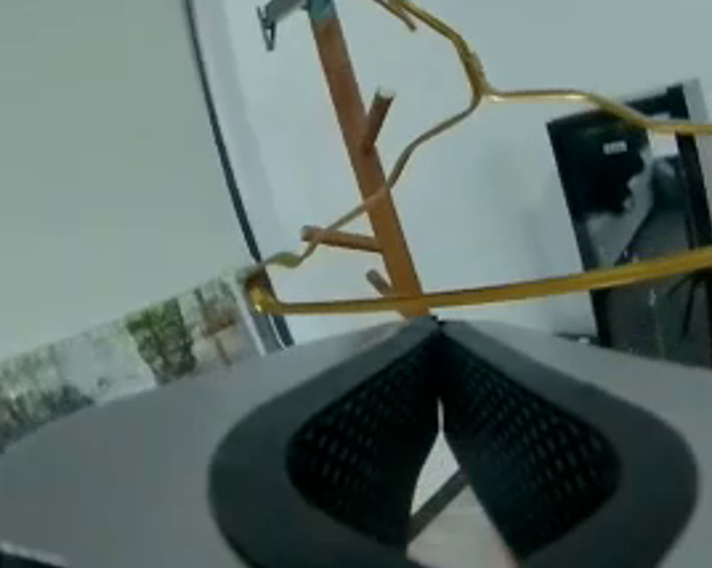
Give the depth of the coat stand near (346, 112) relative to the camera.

39.8cm.

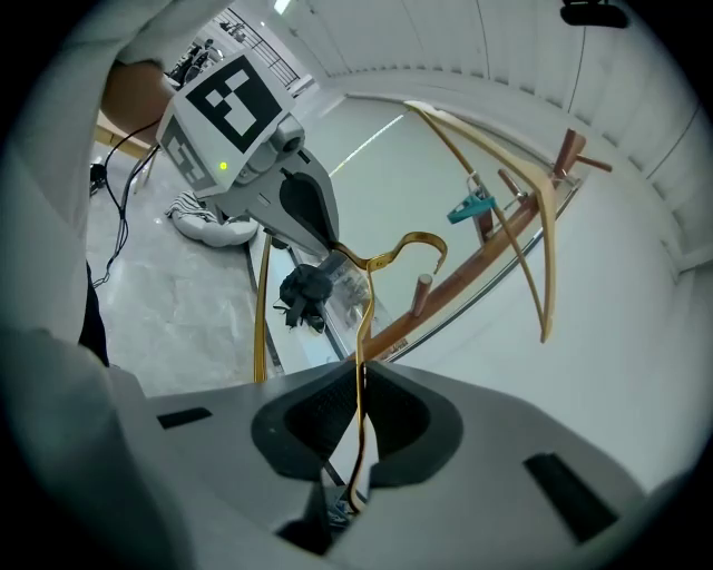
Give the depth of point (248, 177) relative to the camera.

10.8cm.

